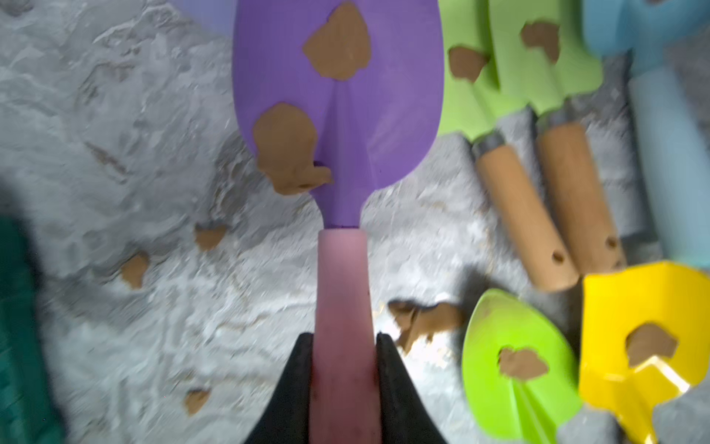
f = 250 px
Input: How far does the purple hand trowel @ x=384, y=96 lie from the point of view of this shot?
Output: Depth: 3.5 inches.
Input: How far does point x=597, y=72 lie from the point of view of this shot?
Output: Depth: 6.1 inches.
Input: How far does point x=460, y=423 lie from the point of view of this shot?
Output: Depth: 6.8 inches.
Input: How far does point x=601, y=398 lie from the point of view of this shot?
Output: Depth: 6.1 inches.
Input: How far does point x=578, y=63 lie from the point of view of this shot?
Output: Depth: 6.1 inches.
